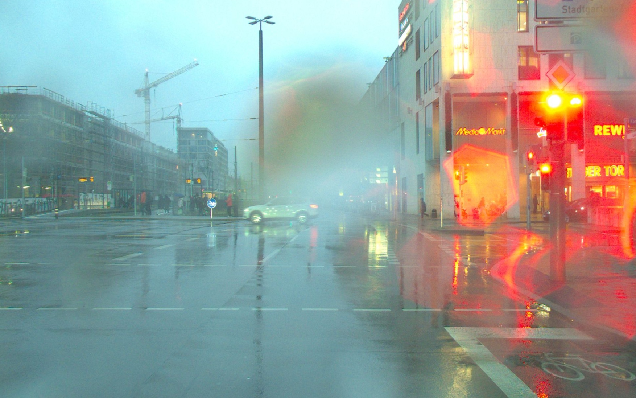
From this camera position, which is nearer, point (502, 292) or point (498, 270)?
point (502, 292)

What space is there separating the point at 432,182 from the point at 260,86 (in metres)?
16.8

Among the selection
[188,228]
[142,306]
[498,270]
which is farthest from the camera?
[188,228]

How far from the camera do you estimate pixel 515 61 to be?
10764 millimetres

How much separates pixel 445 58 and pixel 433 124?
38126 millimetres

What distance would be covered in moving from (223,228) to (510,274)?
29818 mm

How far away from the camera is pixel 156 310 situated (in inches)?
305

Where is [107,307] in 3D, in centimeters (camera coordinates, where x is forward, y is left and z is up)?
(779, 276, -137)

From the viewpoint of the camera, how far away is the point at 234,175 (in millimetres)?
39459

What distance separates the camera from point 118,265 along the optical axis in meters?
12.8

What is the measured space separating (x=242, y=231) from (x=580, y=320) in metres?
33.4

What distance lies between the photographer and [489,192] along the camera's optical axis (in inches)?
2009

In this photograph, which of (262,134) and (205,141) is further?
(262,134)

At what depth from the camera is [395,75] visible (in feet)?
182

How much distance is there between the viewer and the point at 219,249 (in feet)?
129

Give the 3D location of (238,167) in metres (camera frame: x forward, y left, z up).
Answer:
(39.66, 5.37, 2.03)

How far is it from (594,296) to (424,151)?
1688 inches

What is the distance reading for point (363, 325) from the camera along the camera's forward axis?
55.8 meters

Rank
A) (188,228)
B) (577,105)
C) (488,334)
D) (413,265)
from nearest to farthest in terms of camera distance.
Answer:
(488,334) < (188,228) < (577,105) < (413,265)

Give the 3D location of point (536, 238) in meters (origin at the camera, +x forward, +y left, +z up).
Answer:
(10.78, -4.06, -0.70)

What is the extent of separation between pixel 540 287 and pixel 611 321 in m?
2.97

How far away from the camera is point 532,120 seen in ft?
35.3

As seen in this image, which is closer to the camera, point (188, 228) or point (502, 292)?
point (502, 292)
